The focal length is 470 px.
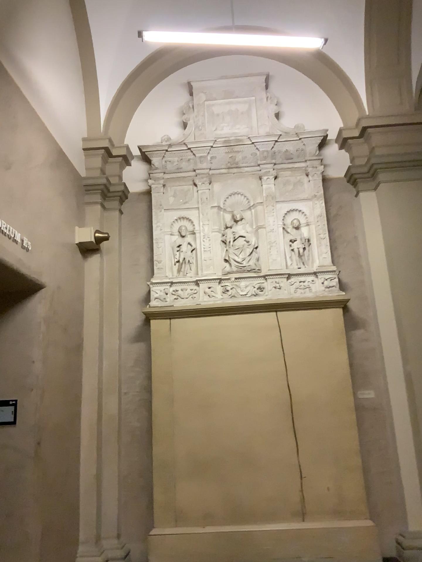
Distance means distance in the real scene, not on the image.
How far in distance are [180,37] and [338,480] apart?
4381 mm

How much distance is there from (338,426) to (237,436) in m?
1.05

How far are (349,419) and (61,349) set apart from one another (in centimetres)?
298

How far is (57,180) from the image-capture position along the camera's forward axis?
4617 millimetres

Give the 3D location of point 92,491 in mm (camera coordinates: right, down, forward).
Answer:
(-1194, 2200, 4754)

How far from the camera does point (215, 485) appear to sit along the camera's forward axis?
15.6 feet

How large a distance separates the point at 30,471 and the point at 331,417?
292cm

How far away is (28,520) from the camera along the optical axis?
145 inches

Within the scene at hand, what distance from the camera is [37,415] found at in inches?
157

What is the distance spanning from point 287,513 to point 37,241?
3.54 meters

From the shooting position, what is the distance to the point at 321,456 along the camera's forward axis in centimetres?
477

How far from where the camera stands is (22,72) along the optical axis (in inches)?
154

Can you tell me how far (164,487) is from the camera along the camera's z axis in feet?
15.8

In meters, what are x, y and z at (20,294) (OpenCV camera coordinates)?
(-1.66, 0.17, 4.08)

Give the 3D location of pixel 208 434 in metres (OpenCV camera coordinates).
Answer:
(-0.01, 1.67, 4.90)

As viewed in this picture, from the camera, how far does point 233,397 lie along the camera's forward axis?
16.4 feet

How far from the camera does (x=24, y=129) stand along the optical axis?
3.86m
